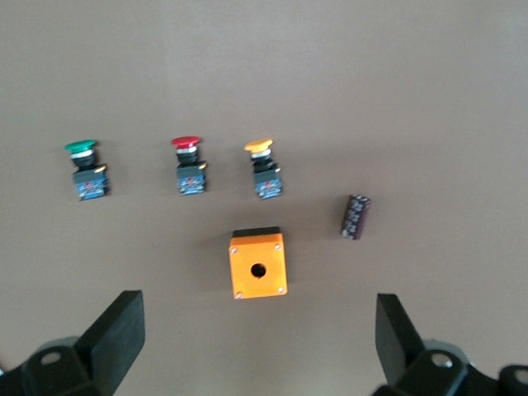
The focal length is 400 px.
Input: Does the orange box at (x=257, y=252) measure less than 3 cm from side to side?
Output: No
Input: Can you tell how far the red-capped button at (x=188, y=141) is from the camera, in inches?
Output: About 21.2 in
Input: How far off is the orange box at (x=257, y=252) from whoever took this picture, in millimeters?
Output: About 534 mm
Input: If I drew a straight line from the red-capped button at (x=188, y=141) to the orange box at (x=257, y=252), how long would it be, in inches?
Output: About 6.9 in
